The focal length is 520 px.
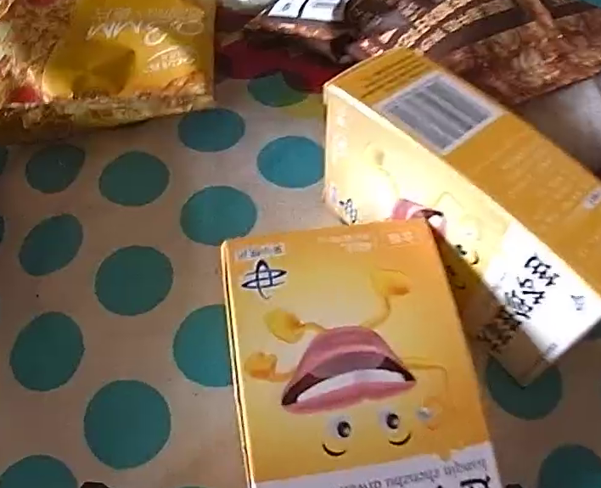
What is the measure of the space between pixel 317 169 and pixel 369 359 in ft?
0.30

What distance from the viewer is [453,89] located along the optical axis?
5.15 inches

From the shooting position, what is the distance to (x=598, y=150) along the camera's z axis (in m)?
0.16

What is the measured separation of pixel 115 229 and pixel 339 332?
3.77 inches

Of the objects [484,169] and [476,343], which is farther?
[476,343]

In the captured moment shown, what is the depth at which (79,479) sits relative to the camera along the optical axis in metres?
0.12

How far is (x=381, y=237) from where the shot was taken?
12.2 centimetres

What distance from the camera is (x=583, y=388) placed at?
134mm

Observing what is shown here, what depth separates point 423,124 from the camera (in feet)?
0.40

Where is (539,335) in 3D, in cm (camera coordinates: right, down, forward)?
(6.0, 2.1, 11.9)

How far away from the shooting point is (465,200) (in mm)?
117

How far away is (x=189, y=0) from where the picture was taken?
208 millimetres

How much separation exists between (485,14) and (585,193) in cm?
8.5

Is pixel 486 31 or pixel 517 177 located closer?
pixel 517 177

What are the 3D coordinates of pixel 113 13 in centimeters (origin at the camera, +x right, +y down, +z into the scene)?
(-7.7, -10.1, 19.6)

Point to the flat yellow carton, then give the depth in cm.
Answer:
(360, 408), 9.9 cm

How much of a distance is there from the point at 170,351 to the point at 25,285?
0.193 ft

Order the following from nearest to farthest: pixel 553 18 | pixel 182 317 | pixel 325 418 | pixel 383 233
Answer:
pixel 325 418, pixel 383 233, pixel 182 317, pixel 553 18
